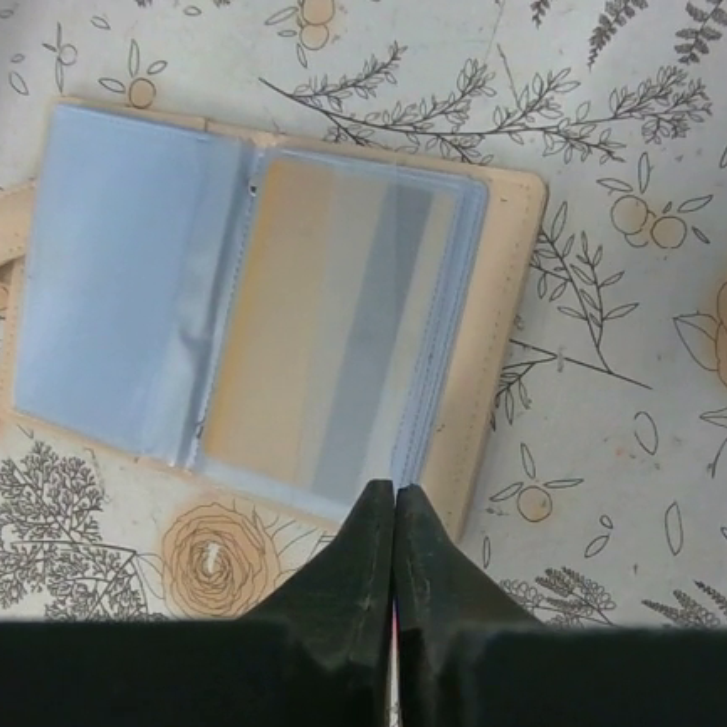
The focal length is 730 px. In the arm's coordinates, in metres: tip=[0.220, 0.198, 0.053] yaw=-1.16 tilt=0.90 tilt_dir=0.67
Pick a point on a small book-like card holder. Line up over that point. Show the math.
Small book-like card holder: pixel (266, 281)
Where the gripper would land: (449, 477)
Offset right in the picture ≈ -0.053 m
Offset up in the picture ≈ 0.055 m
Picture right, in the arm's axes = (cos(yaw), sin(yaw)) = (cos(-1.16), sin(-1.16)) = (0.399, -0.917)
Picture up, in the arm's axes = (-sin(yaw), cos(yaw)) = (0.917, 0.399)
Move = offset right · picture right + offset up · picture up = -0.053 · (0.399, -0.917) + 0.055 · (0.917, 0.399) = (0.029, 0.071) m
Target = tip + move = (0.220, 0.198) + (0.029, 0.071) = (0.249, 0.269) m
Distance to move = √(0.029² + 0.071²) = 0.077 m
Lined up before the move (within 0.02 m)? 0.077 ≥ 0.02, so no
